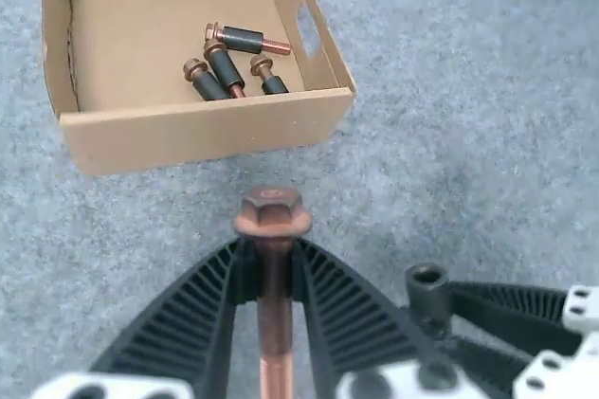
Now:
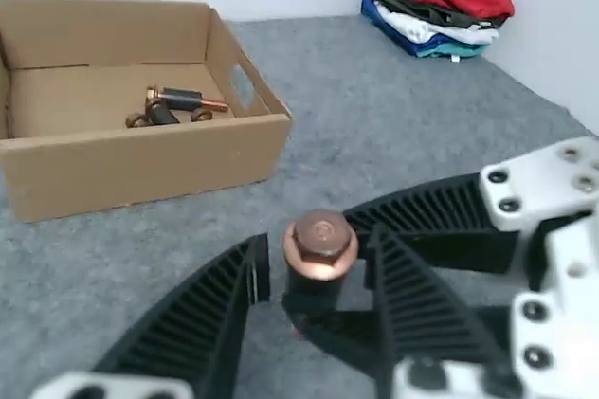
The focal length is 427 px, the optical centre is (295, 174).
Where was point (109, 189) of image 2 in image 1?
[165, 151]
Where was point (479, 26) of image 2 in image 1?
out of view
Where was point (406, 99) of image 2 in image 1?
[495, 44]
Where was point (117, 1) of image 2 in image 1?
out of view
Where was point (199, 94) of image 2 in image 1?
[260, 34]
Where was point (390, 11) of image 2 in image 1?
out of view
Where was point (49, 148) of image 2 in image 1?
[106, 122]
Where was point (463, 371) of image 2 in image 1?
on the gripper
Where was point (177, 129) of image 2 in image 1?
[232, 103]
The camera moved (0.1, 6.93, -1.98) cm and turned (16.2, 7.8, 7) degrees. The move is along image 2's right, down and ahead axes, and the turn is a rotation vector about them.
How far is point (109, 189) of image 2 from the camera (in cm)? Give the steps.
Same point in image 1: (165, 151)
Lens distortion: small
Without the rotation = (165, 151) rotated by (-16.2, -7.8, -7) degrees = (98, 297)
Parallax in y = 297 − 189 = 108 px
Pixels from centre = 297 − 174 = 123 px
Depth = (focal length × move down − pixels from centre × move ahead) / parallax = (427 × 6.93 − 123 × (-1.98)) / 108 = (2959.11 − (-243.54)) / 108 = 3202.65 / 108 = 29.7 cm
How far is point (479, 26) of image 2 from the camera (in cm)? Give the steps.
Same point in image 1: out of view, so can't triangulate
Estimated depth ≈ 63.8 cm
